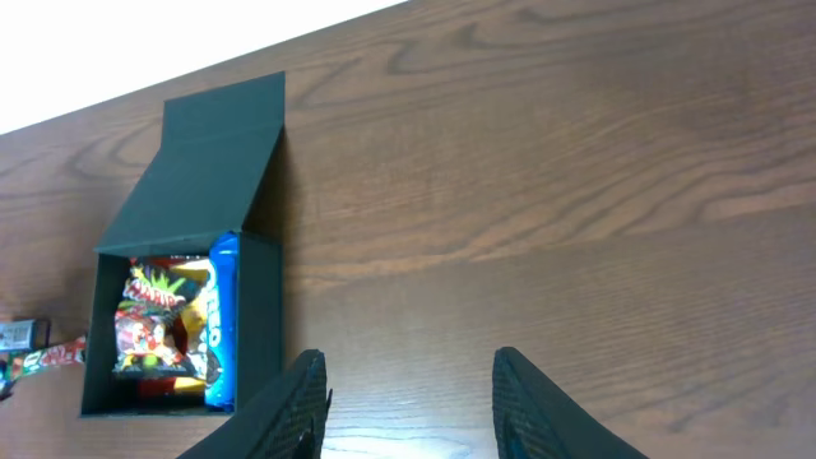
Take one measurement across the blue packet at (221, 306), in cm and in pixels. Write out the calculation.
True span ≈ 17.3 cm
Endpoints: (220, 408), (222, 236)
Apparent span = sqrt((222 - 220)^2 + (408 - 236)^2) = 172 px
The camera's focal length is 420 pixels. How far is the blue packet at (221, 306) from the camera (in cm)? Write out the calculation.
Distance = focal length * true span / apparent span = 420 * 17.3 / 172 = 42.2 cm
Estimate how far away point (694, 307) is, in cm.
37.3
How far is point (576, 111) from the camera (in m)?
0.443
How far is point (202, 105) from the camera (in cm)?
59.1
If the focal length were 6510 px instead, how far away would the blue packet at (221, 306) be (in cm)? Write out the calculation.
Distance = focal length * true span / apparent span = 6510 * 17.3 / 172 = 654.8 cm
